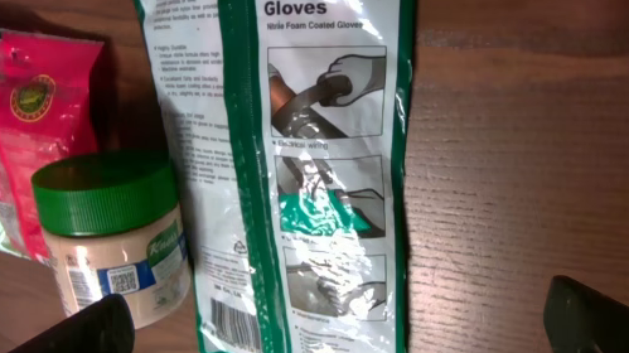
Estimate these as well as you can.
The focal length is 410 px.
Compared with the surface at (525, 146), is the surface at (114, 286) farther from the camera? Yes
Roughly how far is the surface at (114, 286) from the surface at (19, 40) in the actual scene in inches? 5.9 inches
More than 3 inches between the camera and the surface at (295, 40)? Yes
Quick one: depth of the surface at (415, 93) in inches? 6.9 inches
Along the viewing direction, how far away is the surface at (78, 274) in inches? 7.9 inches
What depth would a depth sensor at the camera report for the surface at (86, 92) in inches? 8.7 inches
